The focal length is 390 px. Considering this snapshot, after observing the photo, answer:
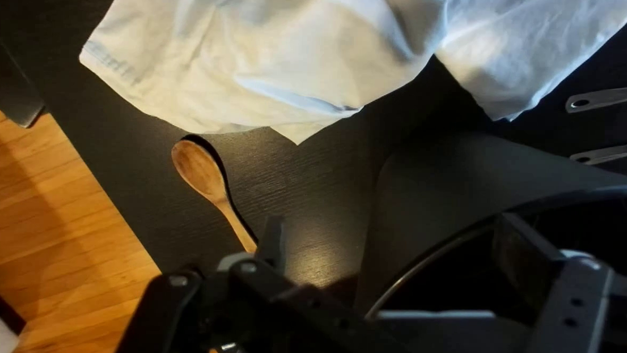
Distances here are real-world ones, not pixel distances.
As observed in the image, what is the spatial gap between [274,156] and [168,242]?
0.637ft

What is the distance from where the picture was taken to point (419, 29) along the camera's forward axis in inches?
11.72

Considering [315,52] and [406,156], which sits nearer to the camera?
[315,52]

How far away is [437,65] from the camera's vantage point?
40.7 centimetres

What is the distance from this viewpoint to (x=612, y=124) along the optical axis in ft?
1.40

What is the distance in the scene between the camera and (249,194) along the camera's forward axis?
1.596 ft

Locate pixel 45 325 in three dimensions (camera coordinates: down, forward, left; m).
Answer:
(0.594, 1.568, 1.068)

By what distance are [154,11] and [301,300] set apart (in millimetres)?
351

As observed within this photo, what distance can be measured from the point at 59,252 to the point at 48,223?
122 mm

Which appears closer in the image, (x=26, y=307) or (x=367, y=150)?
(x=367, y=150)

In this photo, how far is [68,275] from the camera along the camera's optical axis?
145.0 centimetres

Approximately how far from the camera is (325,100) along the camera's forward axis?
372 millimetres

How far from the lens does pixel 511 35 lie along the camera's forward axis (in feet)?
1.23

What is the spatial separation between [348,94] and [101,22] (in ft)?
0.81

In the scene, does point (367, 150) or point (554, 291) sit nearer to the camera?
point (554, 291)

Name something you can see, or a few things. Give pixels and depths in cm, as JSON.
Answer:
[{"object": "wooden spoon", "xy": [201, 169], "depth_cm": 46.5}]

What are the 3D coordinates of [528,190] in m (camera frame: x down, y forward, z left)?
(0.007, 0.184, -0.102)

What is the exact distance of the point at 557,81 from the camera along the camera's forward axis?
38.0 cm
